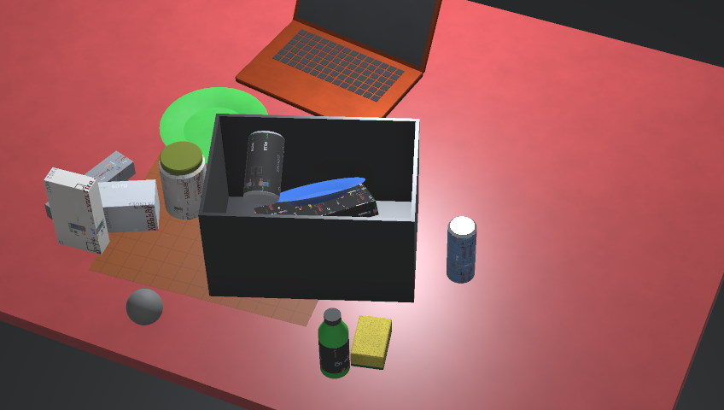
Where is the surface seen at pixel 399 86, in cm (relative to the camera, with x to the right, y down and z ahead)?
(7.9, -24.7, 328.5)

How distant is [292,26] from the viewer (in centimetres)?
342.5

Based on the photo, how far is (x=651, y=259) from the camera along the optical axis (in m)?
2.959

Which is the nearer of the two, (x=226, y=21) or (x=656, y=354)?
(x=656, y=354)

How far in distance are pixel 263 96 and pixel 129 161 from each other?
338 mm

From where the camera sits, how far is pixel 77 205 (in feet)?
9.535

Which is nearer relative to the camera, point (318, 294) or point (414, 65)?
point (318, 294)

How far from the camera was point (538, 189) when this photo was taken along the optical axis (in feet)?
10.139

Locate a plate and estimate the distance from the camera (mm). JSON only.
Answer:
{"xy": [319, 191], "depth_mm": 2968}

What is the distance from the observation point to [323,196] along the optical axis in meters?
2.832

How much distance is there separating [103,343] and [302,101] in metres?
0.713

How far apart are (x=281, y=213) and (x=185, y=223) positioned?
231 mm

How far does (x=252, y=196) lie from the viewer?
2.830 m

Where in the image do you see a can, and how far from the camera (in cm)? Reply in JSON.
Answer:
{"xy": [461, 249], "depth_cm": 285.3}

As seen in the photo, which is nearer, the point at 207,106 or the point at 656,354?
the point at 656,354

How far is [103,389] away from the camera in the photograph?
149.26 inches

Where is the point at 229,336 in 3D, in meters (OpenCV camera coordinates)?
(-0.241, 0.239, 2.850)

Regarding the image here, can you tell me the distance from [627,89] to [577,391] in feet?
2.622

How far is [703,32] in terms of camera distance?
183.13 inches
